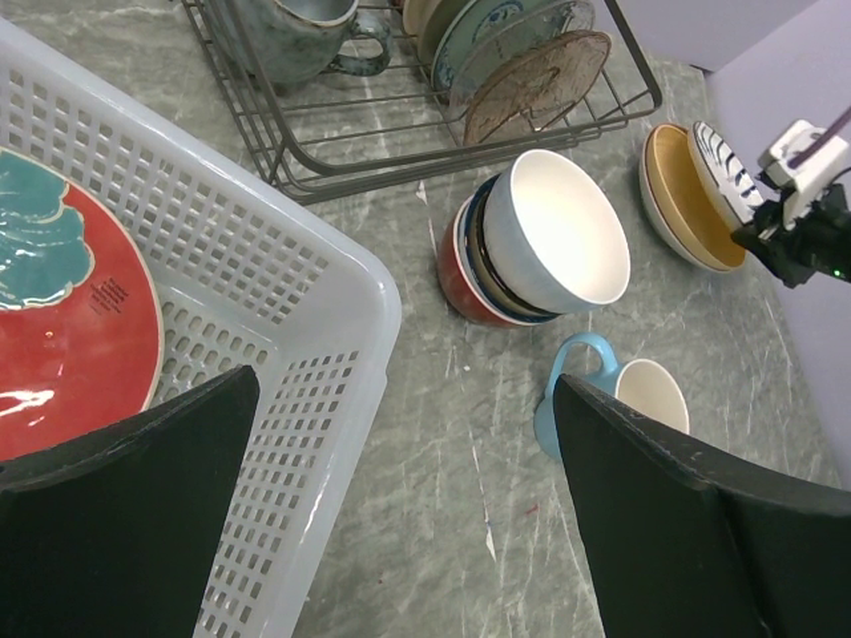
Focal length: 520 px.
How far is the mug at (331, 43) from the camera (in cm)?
36.3
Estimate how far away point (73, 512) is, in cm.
7.4
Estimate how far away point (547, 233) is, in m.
0.389
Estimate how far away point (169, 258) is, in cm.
31.8
